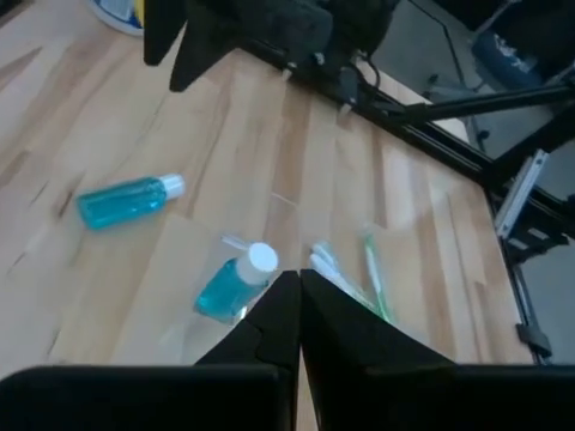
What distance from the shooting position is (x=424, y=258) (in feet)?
1.685

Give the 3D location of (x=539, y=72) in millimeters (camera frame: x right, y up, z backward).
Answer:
(1646, 936, -2618)

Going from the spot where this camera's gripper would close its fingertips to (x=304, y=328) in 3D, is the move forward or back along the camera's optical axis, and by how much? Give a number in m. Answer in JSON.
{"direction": "back", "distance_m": 0.022}

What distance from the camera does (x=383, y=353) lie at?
6.1cm

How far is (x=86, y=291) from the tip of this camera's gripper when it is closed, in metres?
0.230

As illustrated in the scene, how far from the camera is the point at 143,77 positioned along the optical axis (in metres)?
0.428

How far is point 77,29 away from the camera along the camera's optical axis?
1.358 feet

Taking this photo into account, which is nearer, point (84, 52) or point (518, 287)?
point (84, 52)

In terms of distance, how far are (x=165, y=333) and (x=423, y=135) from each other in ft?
1.762

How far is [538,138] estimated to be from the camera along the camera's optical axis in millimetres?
634

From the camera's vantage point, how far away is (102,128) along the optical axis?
1.192 feet

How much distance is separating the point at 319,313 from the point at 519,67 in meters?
3.031

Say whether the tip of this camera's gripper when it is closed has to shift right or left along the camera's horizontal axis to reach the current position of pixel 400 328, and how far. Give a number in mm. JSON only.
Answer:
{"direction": "right", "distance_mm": 117}

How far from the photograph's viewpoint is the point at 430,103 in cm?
62.8

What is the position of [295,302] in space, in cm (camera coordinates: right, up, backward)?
(0.2, -1.8, -8.2)

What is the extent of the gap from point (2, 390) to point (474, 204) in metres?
0.715

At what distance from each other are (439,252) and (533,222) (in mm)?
347

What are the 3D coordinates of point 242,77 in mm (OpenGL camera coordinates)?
(-61, 187, -524)

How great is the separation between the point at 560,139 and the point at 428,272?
13.00 inches

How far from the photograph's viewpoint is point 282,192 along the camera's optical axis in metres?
0.443

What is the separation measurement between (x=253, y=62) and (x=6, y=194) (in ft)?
1.231

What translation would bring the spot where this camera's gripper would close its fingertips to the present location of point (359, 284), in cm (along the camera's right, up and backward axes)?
(7.4, -5.4, -31.4)

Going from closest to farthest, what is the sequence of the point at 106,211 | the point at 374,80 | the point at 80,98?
the point at 106,211 < the point at 80,98 < the point at 374,80

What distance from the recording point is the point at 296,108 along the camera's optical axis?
21.53 inches

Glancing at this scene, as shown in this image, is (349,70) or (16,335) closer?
(16,335)

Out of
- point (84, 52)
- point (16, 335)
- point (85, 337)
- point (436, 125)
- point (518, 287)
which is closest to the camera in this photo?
point (16, 335)

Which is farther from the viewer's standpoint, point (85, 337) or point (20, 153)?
point (20, 153)
